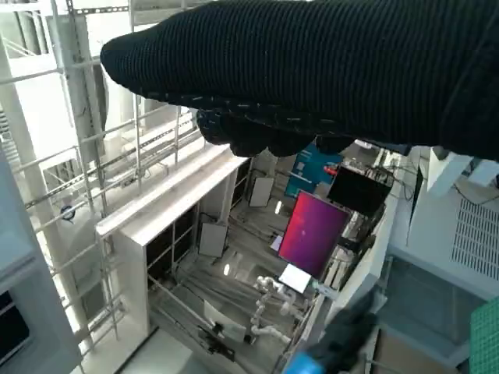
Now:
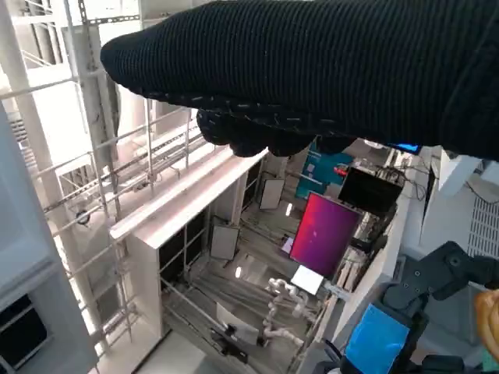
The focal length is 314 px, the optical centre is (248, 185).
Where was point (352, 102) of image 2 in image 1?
on the gripper
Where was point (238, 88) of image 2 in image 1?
on the gripper
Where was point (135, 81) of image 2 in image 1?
on the gripper
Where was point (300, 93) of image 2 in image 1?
on the gripper
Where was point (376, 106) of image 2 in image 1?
on the gripper
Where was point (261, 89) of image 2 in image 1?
on the gripper
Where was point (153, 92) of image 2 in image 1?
on the gripper
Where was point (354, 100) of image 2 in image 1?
on the gripper
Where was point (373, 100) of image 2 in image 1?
on the gripper
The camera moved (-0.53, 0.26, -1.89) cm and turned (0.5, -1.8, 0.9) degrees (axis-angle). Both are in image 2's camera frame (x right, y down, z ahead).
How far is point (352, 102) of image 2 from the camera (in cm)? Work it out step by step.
Same point in image 1: it moves with the camera, so can't triangulate
Estimated depth ≈ 6.1 cm
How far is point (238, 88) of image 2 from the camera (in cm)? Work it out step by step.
Same point in image 1: it moves with the camera, so can't triangulate
Estimated depth ≈ 7.0 cm
